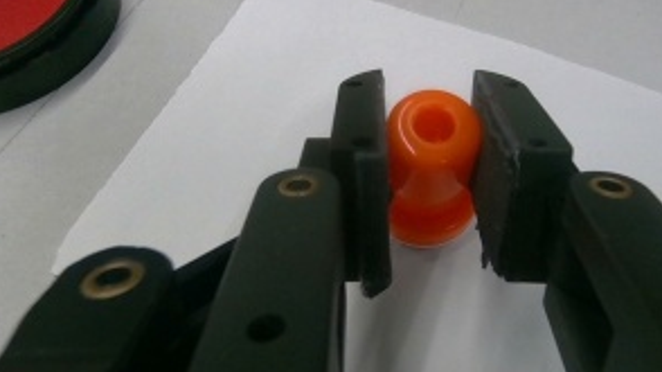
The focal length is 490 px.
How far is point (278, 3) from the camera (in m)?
0.150
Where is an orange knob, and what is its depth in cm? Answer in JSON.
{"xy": [431, 122], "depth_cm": 10.0}
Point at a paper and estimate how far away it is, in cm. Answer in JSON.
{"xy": [455, 368], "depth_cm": 10.0}
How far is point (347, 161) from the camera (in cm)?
7.7
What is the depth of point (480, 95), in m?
0.101
